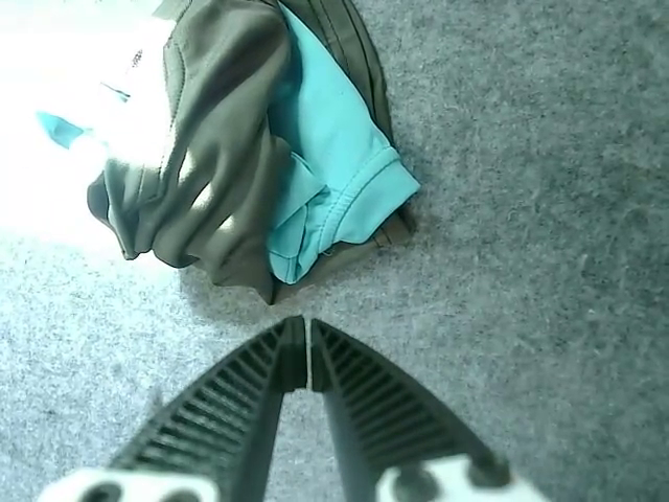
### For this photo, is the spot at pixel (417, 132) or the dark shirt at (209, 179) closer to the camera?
The dark shirt at (209, 179) is the nearer one.

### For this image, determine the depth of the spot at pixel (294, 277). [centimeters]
Approximately 26.8 cm.

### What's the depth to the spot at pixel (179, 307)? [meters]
Somewhere near 0.303 m.

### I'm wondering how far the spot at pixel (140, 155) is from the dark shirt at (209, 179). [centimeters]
About 3.1 cm.

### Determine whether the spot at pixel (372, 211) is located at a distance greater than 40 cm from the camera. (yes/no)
No

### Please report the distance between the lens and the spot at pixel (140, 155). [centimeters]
Close to 19.5 cm.

